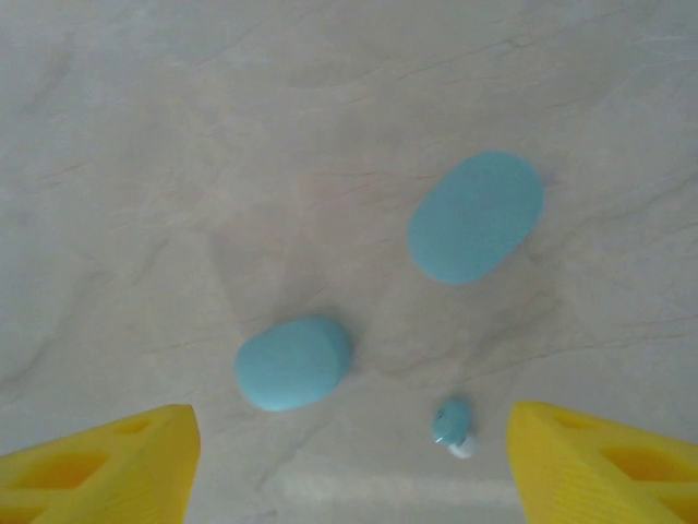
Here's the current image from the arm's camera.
Camera-wise, pixel (672, 393) or pixel (36, 237), which is closer? -> pixel (672, 393)
Camera-wise, pixel (681, 379) or pixel (231, 52), which is closer? -> pixel (681, 379)
Tell me how far into the scene pixel (373, 18) sits, measured from the camera. Answer in m. -> 0.202 meters
Pixel (358, 169) — depth? Answer in m. -> 0.213 meters
the depth at pixel (380, 79)? Answer in m. -> 0.205 meters
how far between pixel (36, 237) and pixel (380, 79)
Answer in m. -> 0.258 meters
Can you estimate how far pixel (681, 379) is from pixel (358, 169)? Answer in m. -> 0.168 meters
